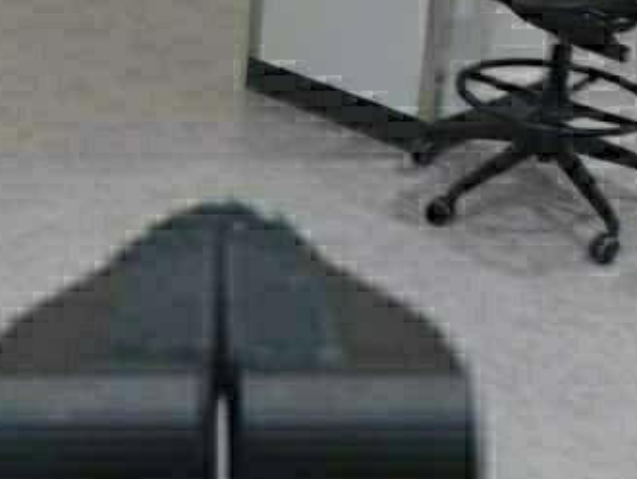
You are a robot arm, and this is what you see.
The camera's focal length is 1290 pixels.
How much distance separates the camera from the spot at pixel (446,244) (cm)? 261 cm
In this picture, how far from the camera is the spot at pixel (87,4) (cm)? 382 cm
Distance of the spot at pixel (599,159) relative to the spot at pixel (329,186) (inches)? 23 in
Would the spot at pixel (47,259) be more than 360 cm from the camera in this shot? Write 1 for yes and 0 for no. 0
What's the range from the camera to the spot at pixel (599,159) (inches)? 109 in
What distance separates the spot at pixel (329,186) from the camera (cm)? 281 cm
